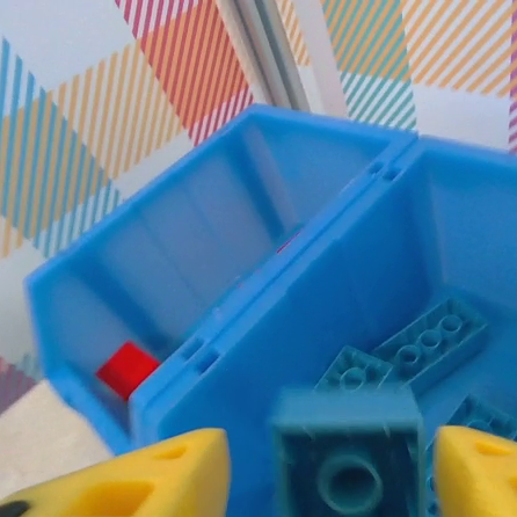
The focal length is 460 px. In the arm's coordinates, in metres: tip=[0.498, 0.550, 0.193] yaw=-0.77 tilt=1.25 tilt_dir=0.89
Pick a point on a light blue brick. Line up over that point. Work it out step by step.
Light blue brick: at (349, 481)
Spot straight below the gripper: (329, 451)
Error right in the picture ≈ 0.003 m
Error up in the picture ≈ -0.004 m
Picture right, in the arm's axes = (cos(yaw), sin(yaw)) = (cos(-0.77), sin(-0.77)) = (0.718, -0.696)
Picture up, in the arm's axes = (-sin(yaw), cos(yaw)) = (0.696, 0.718)
Move = error right × picture right + error up × picture up = 0.003 × (0.718, -0.696) + (-0.004) × (0.696, 0.718) = (-0.001, -0.005) m
Goal = tip + move = (0.498, 0.550) + (-0.001, -0.005) = (0.497, 0.545) m
Length of the move = √((-0.001)² + (-0.005)²) = 0.005 m
Lined up before moving (within 0.02 m)? 0.005 < 0.02, so yes
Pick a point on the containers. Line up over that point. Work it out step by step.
Containers: at (247, 209)
Spot straight below the gripper: (329, 451)
Error right in the picture ≈ -0.094 m
Error up in the picture ≈ 0.258 m
Picture right, in the arm's axes = (cos(yaw), sin(yaw)) = (cos(-0.77), sin(-0.77)) = (0.718, -0.696)
Picture up, in the arm's axes = (-sin(yaw), cos(yaw)) = (0.696, 0.718)
Move = error right × picture right + error up × picture up = -0.094 × (0.718, -0.696) + 0.258 × (0.696, 0.718) = (0.112, 0.251) m
Goal = tip + move = (0.498, 0.550) + (0.112, 0.251) = (0.610, 0.801) m
Length of the move = √(0.112² + 0.251²) = 0.275 m
Lined up before moving (within 0.02 m)? 0.275 ≥ 0.02, so no
